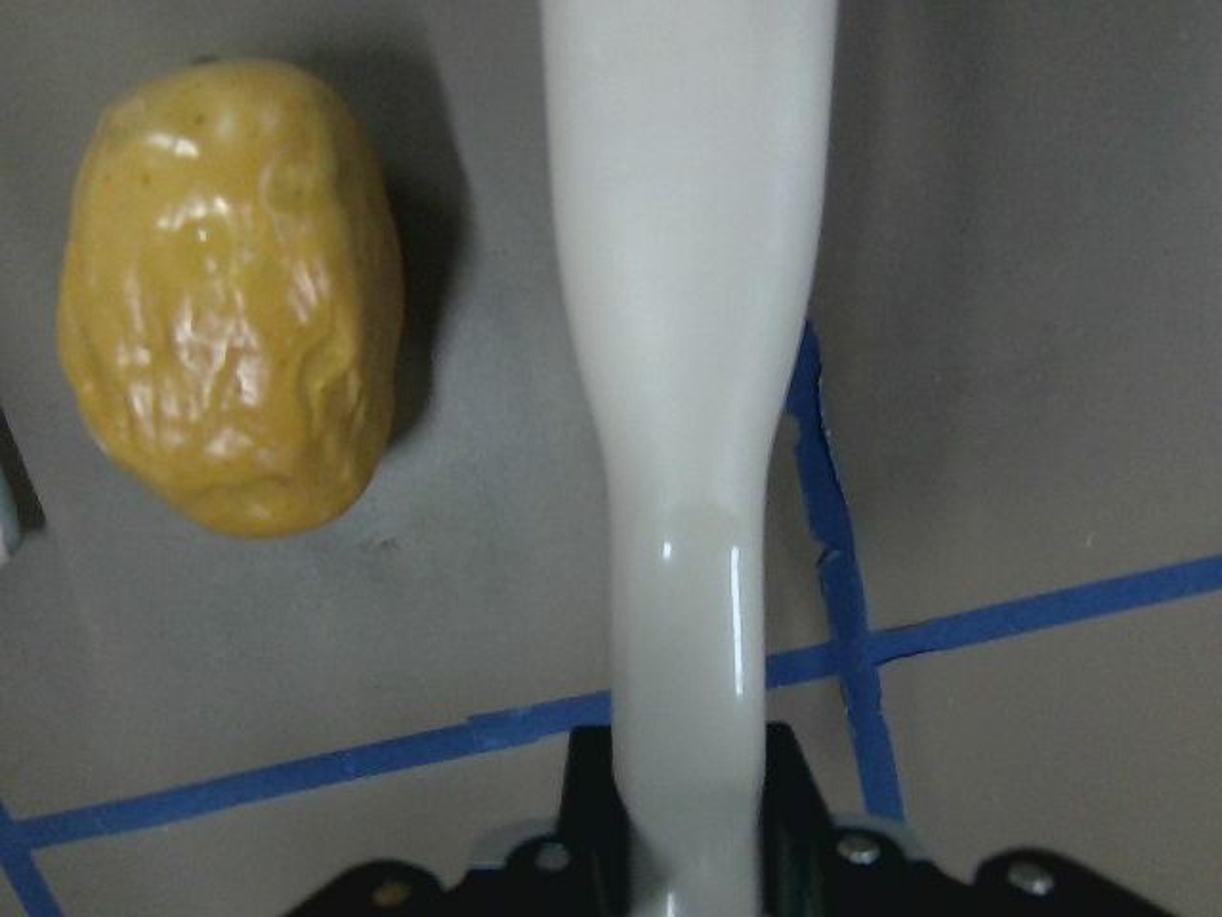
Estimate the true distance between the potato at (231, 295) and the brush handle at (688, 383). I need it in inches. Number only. 3.3
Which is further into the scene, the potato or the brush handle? potato
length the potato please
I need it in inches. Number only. 3.5
